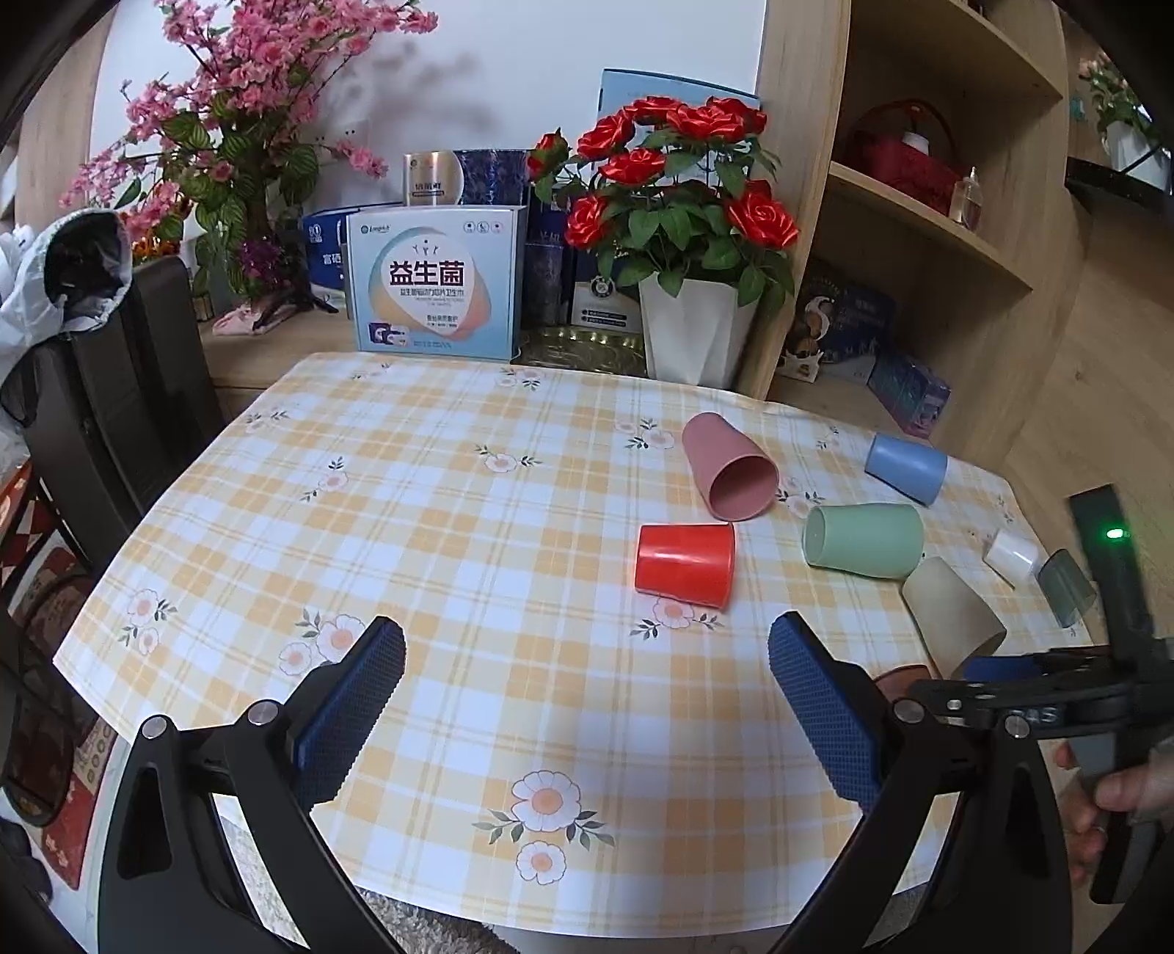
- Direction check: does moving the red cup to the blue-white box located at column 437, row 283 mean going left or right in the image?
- Left
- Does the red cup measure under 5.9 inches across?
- Yes
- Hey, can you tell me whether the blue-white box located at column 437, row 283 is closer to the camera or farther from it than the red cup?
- Farther
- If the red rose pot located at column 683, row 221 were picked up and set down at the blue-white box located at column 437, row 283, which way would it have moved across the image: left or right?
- Left
